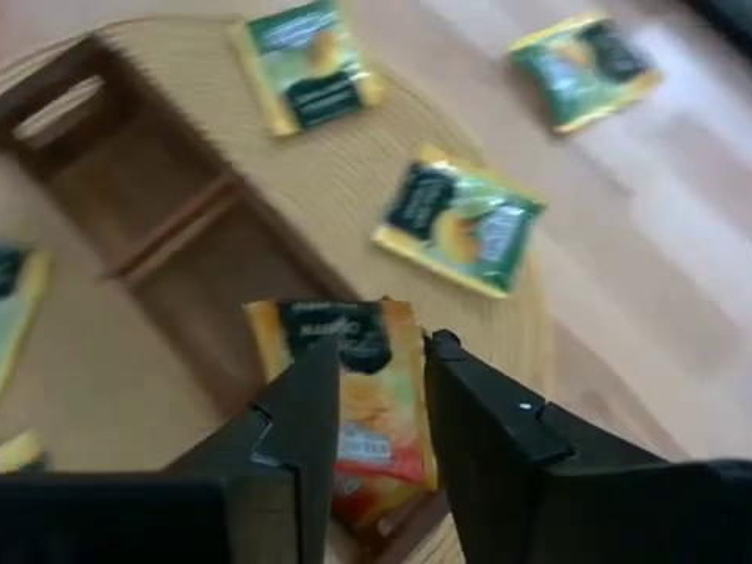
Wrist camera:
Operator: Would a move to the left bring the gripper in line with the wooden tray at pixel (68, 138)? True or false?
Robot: True
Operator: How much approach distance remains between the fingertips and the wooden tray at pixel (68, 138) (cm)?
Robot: 15.9
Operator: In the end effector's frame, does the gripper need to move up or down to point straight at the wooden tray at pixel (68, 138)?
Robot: up
